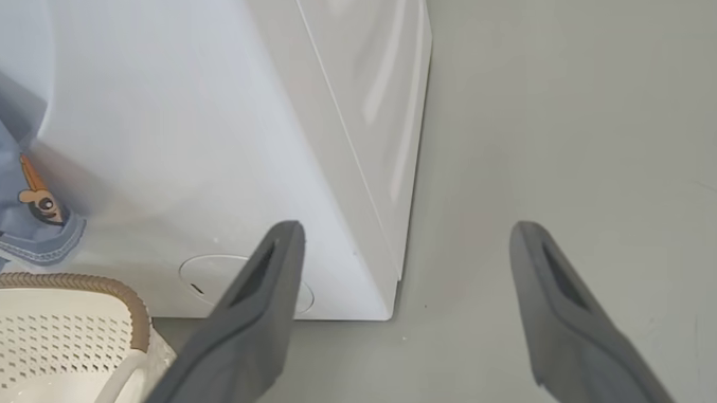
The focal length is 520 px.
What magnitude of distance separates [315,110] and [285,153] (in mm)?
29

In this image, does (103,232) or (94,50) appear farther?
(103,232)

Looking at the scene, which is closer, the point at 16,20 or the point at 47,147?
the point at 16,20

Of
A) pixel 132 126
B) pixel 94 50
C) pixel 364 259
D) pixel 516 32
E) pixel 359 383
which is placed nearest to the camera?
pixel 94 50

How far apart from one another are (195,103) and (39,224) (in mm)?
132

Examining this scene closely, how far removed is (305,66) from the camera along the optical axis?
0.885ft

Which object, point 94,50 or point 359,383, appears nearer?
point 94,50

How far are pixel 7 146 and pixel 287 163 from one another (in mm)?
157

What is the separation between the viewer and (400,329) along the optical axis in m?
0.449

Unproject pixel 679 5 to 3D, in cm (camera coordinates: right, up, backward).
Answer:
(41.1, 24.9, -61.8)

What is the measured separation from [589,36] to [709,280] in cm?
35.2

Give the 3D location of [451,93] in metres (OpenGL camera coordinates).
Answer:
(0.113, 0.130, -0.617)

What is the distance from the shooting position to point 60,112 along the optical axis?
0.284 metres

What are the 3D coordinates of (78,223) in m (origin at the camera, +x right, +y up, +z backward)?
(-0.174, -0.013, -0.336)

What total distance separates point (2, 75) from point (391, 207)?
0.277 metres

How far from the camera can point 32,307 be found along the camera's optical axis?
1.432 feet

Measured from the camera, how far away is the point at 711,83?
52.3 centimetres

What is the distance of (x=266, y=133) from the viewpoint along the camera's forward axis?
0.268 m

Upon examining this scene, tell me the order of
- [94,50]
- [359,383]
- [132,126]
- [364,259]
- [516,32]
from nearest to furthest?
[94,50] → [132,126] → [364,259] → [359,383] → [516,32]

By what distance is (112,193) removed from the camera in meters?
0.339

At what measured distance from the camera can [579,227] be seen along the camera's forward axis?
0.460m

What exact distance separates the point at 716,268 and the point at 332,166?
0.326 meters

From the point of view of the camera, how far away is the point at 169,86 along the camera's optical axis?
25.1cm
